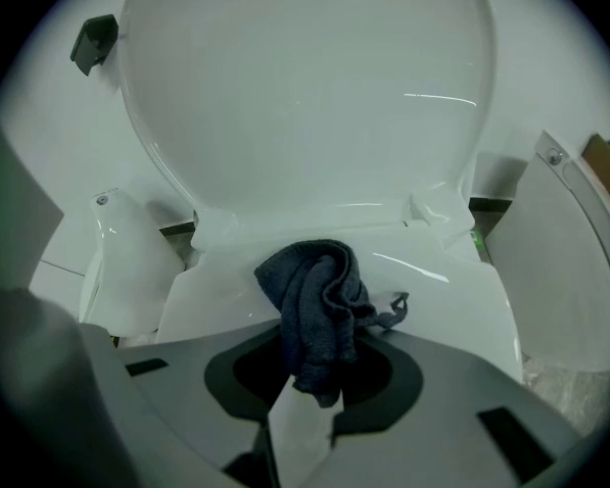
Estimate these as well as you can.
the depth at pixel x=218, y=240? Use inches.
around 6.7 in

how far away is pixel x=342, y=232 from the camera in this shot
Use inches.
around 5.5 in

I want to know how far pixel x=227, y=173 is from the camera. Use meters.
around 0.144 m

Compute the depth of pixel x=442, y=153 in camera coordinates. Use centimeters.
around 9.7 cm

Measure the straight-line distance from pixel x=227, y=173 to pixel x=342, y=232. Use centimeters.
around 13.2 cm

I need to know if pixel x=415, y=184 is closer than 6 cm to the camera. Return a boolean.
false

